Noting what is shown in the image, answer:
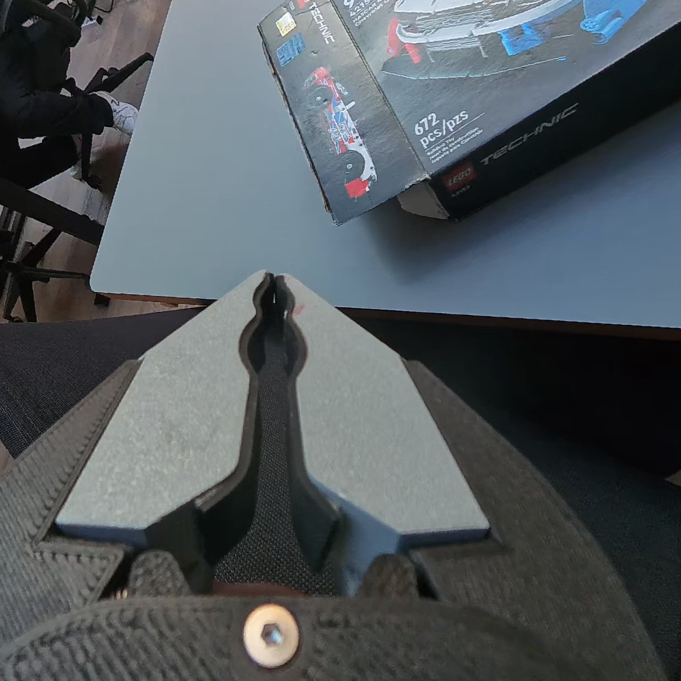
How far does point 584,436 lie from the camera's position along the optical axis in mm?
402

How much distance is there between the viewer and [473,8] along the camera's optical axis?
32.1 cm

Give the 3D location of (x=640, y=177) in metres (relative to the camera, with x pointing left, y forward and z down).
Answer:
(-0.188, 0.319, -0.106)

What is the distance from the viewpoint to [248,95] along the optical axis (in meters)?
0.517

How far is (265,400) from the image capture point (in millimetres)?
321

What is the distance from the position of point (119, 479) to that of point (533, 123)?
311 mm

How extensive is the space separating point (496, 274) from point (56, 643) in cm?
34.0

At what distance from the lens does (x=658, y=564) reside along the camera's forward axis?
0.284 metres

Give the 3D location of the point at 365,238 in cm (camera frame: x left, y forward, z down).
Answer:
(-1.7, 40.1, -9.1)

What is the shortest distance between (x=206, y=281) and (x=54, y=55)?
5.756ft

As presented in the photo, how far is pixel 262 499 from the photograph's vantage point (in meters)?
0.253

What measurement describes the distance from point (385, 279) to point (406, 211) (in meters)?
0.059

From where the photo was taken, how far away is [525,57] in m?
0.296

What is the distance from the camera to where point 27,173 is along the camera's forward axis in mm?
1698

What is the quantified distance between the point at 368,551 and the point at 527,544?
2.2 centimetres

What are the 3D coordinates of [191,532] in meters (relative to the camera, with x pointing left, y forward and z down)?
(0.023, 0.066, 0.028)

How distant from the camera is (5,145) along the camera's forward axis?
1564mm
